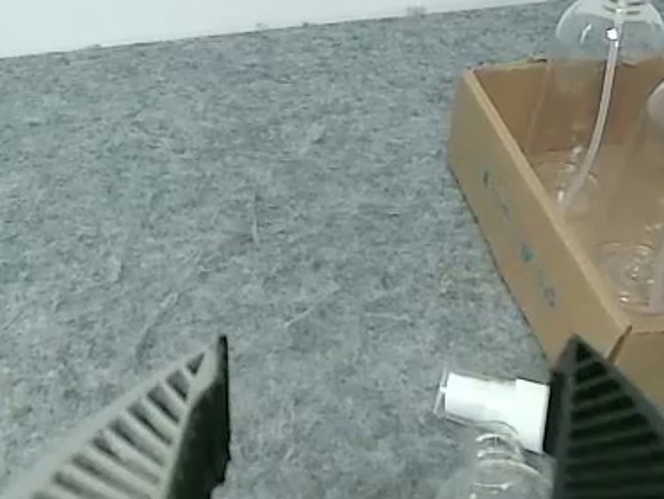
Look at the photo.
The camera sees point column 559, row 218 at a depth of 10.4 inches.
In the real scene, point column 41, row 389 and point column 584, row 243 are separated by 8.2 inches, point to point.
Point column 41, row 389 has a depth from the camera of 10.3 inches.
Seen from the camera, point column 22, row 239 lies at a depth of 12.0 inches.
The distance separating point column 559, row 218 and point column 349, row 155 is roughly 4.3 inches.
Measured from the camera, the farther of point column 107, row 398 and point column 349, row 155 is point column 349, row 155.
